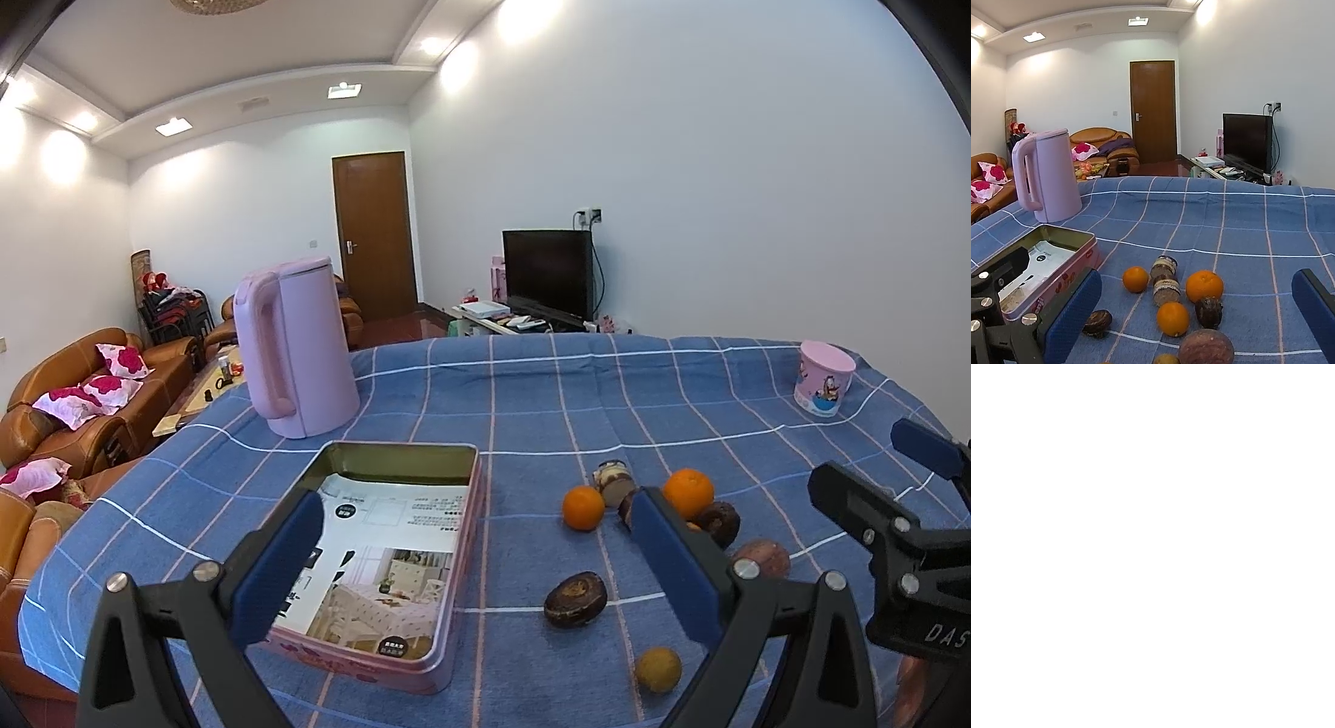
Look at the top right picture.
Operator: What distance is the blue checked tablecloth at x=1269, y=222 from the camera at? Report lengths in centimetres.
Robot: 41.8 centimetres
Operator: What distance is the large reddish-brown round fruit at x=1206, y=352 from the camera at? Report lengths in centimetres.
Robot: 14.8 centimetres
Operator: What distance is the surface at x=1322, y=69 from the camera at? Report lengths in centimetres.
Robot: 101.3 centimetres
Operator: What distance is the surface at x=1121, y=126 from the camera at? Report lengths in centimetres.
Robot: 437.9 centimetres
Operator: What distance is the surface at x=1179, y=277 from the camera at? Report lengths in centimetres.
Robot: 30.7 centimetres
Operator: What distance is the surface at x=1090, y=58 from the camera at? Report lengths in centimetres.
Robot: 395.0 centimetres
